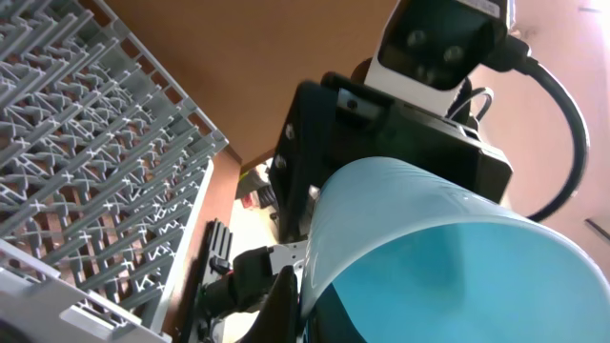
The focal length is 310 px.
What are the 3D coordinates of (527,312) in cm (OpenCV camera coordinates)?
(7.6, 4.8, 10.6)

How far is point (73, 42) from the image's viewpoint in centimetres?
54.3

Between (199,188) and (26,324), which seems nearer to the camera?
(26,324)

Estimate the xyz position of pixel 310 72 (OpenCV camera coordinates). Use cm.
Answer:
(1.1, -25.8, 80.1)

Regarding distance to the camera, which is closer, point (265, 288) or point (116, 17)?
point (265, 288)

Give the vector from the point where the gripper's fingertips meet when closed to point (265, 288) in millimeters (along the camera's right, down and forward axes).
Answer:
(-60, 140, 368)

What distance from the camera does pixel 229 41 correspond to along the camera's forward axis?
0.731 m

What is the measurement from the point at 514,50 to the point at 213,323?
1.769 ft

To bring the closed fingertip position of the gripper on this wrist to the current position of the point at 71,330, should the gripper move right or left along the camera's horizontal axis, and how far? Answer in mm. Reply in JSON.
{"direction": "left", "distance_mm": 237}

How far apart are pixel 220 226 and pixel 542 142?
3.840 meters

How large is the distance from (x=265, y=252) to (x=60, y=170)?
1.025 ft

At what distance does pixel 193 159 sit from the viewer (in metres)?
0.678

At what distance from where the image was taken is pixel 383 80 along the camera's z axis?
0.568ft

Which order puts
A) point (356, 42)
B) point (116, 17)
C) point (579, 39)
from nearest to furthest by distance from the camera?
1. point (116, 17)
2. point (356, 42)
3. point (579, 39)

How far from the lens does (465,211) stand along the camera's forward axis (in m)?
0.069

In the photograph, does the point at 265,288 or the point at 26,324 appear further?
the point at 265,288

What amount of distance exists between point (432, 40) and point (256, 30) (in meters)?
0.659

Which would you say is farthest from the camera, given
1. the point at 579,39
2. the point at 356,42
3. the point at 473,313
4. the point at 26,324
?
the point at 579,39

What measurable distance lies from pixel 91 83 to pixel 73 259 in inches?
12.80

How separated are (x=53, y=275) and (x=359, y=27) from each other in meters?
0.718

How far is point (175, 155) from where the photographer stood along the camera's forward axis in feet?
2.092

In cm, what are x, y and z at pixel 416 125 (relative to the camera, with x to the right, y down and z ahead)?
(5.9, -2.5, 16.3)

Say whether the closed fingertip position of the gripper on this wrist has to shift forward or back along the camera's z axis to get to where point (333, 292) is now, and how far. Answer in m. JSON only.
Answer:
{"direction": "back", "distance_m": 0.022}

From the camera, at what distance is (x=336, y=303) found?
0.227 ft

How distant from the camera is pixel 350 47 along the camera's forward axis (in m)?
0.753

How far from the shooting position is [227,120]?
869 millimetres

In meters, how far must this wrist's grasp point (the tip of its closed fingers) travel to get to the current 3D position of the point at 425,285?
0.062
